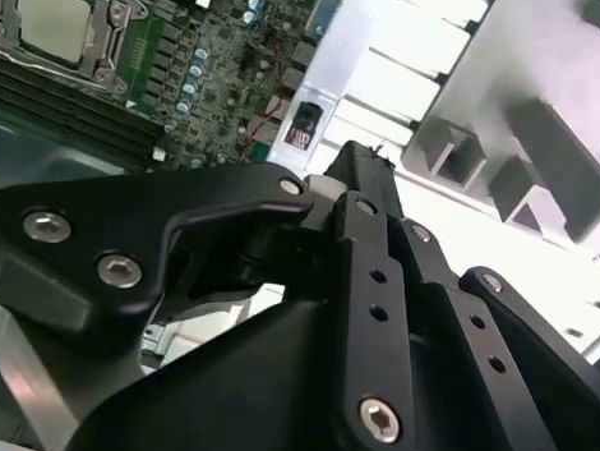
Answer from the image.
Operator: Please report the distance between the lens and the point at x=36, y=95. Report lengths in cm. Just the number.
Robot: 36.0
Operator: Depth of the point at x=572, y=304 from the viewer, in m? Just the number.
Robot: 0.458
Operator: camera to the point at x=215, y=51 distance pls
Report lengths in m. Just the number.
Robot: 0.333
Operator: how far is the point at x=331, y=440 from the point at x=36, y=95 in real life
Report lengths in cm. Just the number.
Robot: 37.2
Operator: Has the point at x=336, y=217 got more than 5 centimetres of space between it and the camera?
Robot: yep
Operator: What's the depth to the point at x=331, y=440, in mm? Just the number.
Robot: 62
